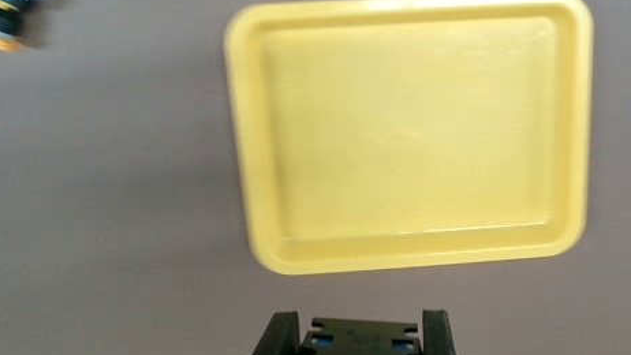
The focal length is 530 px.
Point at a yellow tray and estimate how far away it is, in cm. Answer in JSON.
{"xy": [413, 129], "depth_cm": 52.7}
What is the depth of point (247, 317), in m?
0.57
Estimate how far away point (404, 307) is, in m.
0.58
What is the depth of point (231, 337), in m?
0.58
